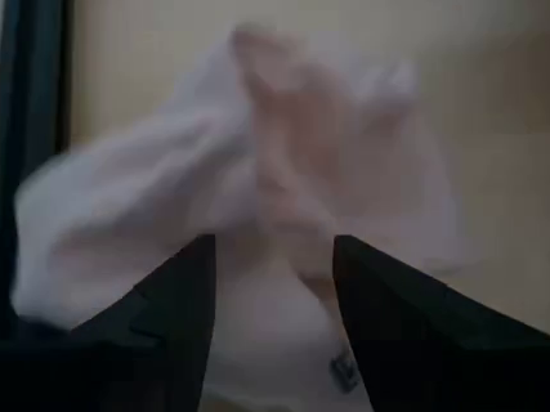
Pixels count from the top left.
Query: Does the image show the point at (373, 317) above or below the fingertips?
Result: below
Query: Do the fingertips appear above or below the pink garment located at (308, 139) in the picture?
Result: below
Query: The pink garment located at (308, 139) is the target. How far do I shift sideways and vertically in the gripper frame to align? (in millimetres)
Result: 13 to the right; 22 up
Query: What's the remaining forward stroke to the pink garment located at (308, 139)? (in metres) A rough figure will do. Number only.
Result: 0.04
